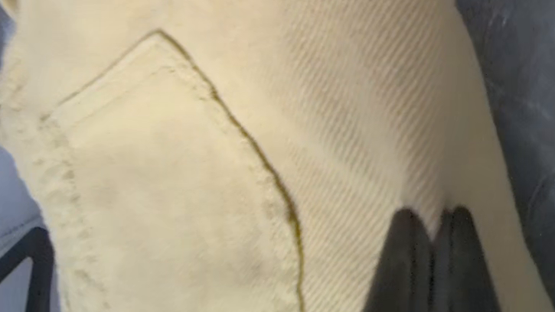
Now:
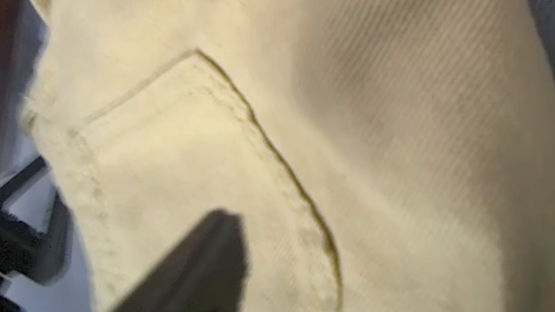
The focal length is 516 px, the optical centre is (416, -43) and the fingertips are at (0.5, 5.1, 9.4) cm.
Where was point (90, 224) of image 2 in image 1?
[62, 210]
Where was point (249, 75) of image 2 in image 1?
[208, 53]
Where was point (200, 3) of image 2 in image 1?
out of view
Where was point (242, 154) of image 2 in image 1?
[208, 131]
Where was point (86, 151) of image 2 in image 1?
[57, 135]
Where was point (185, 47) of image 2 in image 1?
[149, 27]
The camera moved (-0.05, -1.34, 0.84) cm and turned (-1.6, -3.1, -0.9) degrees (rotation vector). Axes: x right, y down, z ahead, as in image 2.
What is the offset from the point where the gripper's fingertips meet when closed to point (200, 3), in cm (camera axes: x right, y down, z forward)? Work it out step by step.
Same point in image 1: out of view, so can't triangulate
Depth ≈ 14.1 cm
Right of the camera = (x - centre x) * depth / focal length = (200 - 416) * 14.1 / 516 = -5.9 cm
Down from the camera = (y - centre y) * depth / focal length = (3 - (-43)) * 14.1 / 516 = 1.3 cm
From the fingertips = (right, down, depth) - fingertips = (-5.9, 1.3, 14.1) - (0.5, 5.1, 9.4) = (-6.4, -3.8, 4.7) cm
Between the fingers? no
